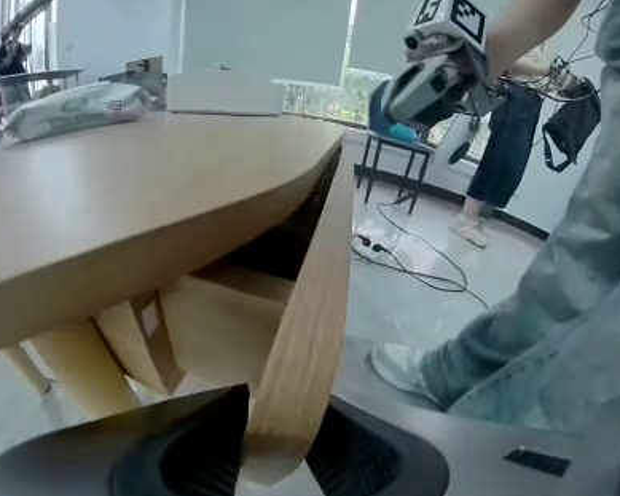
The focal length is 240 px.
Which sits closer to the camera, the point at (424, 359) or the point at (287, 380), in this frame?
It's the point at (287, 380).
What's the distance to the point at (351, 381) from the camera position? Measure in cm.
Around 50.8 centimetres.
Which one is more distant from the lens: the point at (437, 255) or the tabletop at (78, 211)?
It's the point at (437, 255).
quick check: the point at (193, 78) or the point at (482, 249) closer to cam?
The point at (193, 78) is closest.
